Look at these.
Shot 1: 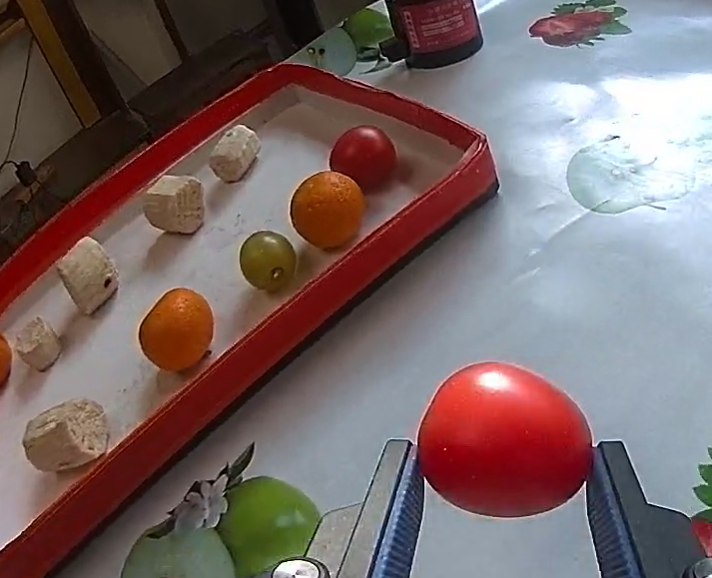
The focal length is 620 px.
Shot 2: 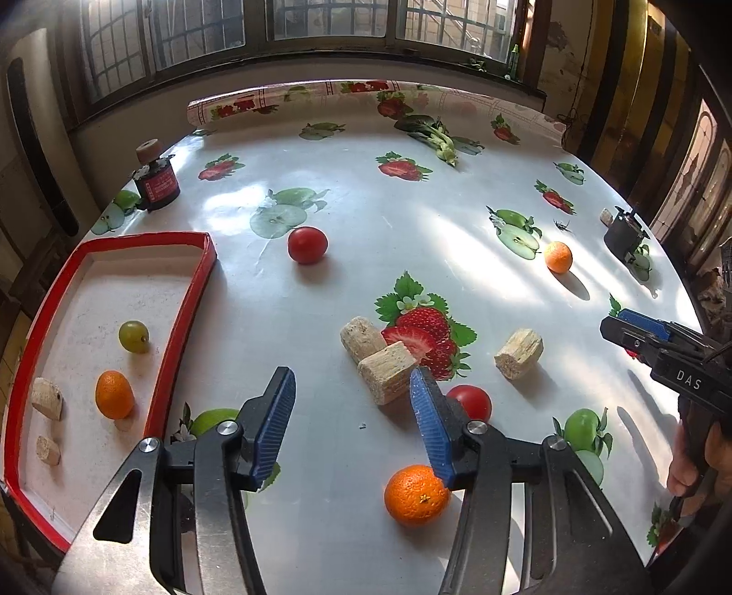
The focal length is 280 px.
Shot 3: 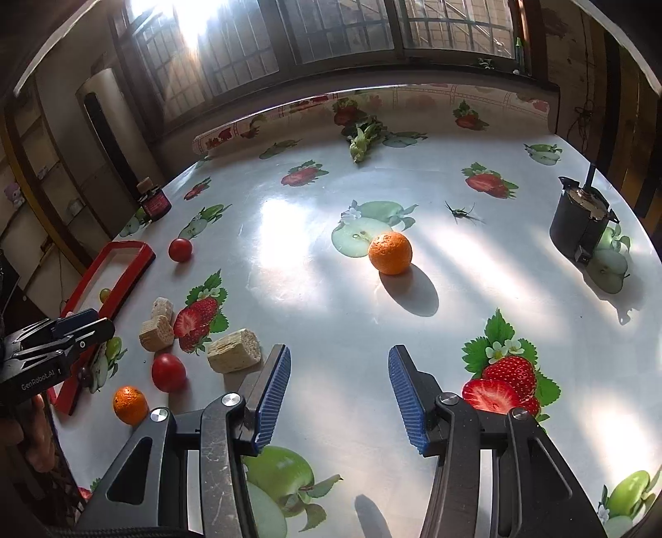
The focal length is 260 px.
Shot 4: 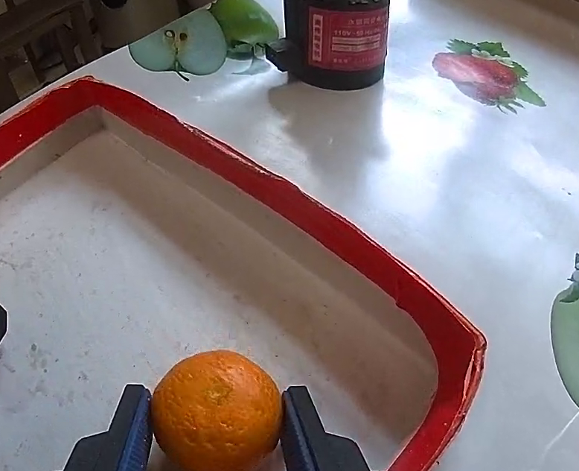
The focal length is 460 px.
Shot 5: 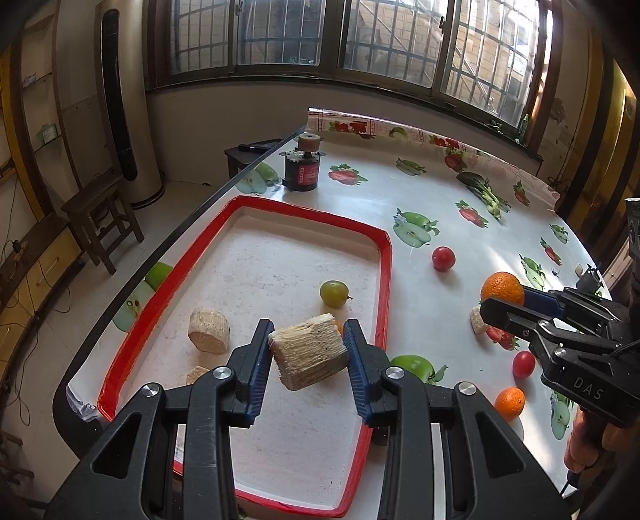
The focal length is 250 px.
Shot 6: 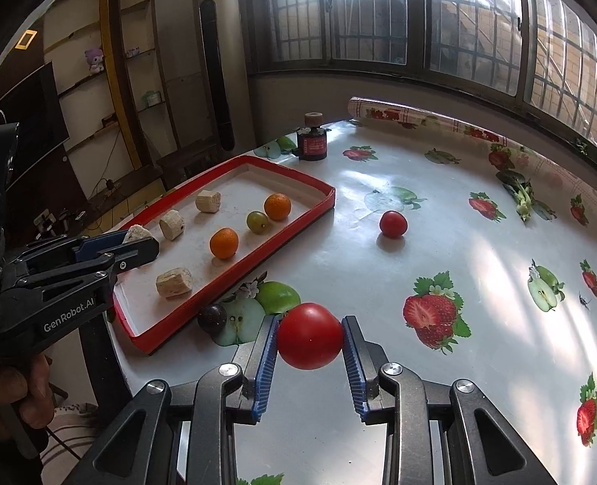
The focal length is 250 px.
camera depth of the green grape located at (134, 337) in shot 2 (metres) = 0.168
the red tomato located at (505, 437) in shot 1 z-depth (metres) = 0.107
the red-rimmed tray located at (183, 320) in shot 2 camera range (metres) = 0.179
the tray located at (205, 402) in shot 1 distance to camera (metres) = 0.223
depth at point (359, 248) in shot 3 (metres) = 0.234
